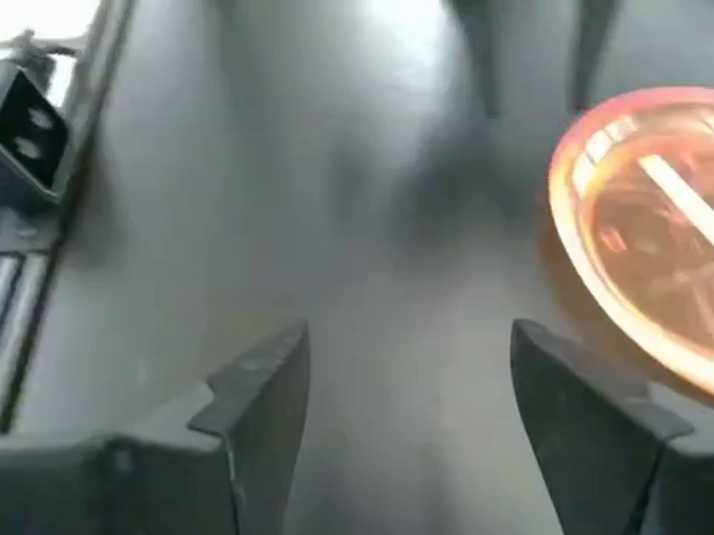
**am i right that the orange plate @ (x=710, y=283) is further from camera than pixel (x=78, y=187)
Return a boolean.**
False

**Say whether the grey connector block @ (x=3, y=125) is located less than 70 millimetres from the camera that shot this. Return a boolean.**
False

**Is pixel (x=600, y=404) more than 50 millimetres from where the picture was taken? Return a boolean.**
True

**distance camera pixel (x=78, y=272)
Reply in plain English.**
209 millimetres.

